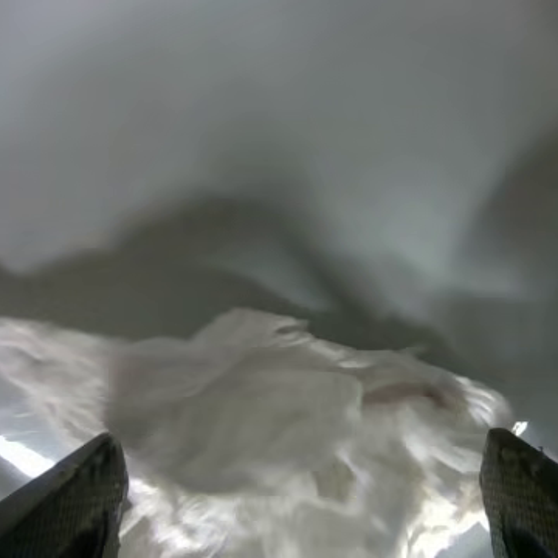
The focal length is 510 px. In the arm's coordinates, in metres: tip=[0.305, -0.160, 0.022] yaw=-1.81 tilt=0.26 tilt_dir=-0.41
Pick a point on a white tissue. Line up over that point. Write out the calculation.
White tissue: at (275, 406)
Where the gripper would land: (299, 412)
Offset right in the picture ≈ -0.006 m
Offset up in the picture ≈ 0.001 m
Picture right, in the arm's axes = (cos(yaw), sin(yaw)) = (cos(-1.81), sin(-1.81)) = (-0.237, -0.972)
Picture up, in the arm's axes = (-sin(yaw), cos(yaw)) = (0.972, -0.237)
Move = offset right × picture right + offset up × picture up = -0.006 × (-0.237, -0.972) + 0.001 × (0.972, -0.237) = (0.002, 0.006) m
New position = tip + move = (0.305, -0.160) + (0.002, 0.006) = (0.307, -0.154) m
Length of the move = √(0.002² + 0.006²) = 0.006 m
Lined up already (within 0.02 m)? 0.006 < 0.02, so yes
